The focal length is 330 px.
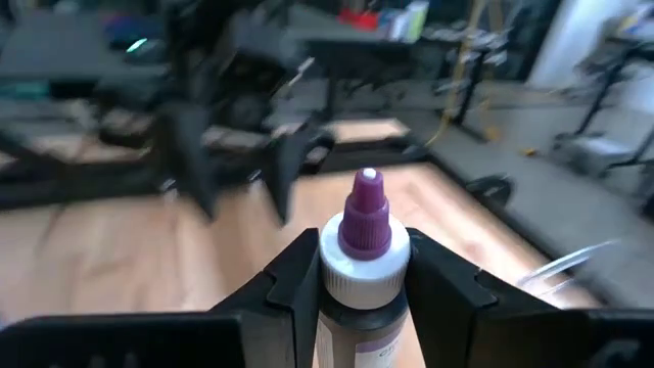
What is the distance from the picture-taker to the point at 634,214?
7.465 ft

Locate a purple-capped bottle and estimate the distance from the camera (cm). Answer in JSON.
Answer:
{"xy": [364, 267], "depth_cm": 8.9}

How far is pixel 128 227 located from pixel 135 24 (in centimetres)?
57.4

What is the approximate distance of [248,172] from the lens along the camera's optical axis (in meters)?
0.448

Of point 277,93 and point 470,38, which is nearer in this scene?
point 277,93

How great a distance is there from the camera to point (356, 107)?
10.828 feet

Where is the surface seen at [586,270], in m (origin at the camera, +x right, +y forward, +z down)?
(0.298, 0.386, 0.100)

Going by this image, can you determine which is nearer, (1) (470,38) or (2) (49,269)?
(2) (49,269)

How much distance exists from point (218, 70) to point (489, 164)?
2725 mm

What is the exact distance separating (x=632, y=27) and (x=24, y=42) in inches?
139.40

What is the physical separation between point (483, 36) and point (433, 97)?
45.41 inches

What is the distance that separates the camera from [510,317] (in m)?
0.050

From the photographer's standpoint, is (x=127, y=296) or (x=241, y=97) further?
(x=127, y=296)

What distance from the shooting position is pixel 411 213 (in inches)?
18.33

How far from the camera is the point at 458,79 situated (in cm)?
365.3

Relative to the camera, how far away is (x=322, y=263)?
0.092 meters

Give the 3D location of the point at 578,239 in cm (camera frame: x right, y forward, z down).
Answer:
(145.7, 194.6, 32.4)

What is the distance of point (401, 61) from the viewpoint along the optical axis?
3773 mm
